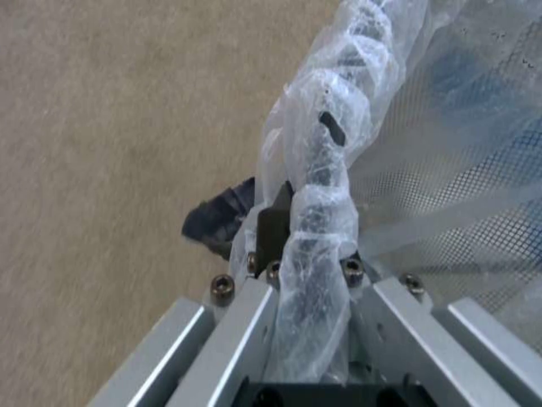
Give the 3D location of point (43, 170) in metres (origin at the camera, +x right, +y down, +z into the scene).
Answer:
(-0.316, -0.037, 0.374)

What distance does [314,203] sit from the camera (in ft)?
0.35

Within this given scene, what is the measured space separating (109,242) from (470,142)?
40.2 centimetres

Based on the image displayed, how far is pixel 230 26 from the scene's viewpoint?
499 mm

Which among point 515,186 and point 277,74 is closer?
point 515,186

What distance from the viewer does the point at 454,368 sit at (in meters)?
0.06

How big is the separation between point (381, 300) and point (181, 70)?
45.7 centimetres

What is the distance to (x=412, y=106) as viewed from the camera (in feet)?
0.67

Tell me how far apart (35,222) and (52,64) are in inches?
7.61

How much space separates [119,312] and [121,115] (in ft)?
0.72

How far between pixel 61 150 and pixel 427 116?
1.486 ft

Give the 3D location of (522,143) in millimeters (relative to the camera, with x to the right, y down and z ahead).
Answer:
(162, -31, 178)

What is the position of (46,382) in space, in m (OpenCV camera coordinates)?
(-0.259, 0.150, 0.312)

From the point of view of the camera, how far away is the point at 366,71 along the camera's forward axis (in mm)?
115

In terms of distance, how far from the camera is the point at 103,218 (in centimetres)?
37.1

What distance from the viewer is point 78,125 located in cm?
40.0

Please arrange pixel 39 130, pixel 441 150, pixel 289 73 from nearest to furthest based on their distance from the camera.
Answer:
pixel 441 150, pixel 39 130, pixel 289 73

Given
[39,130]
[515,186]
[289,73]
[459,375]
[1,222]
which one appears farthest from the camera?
[289,73]

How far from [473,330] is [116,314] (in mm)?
375

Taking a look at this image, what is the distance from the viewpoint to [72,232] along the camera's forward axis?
14.15 inches

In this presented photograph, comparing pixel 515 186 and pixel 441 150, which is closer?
pixel 515 186

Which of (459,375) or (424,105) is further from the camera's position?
(424,105)

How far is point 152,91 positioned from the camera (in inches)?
17.12
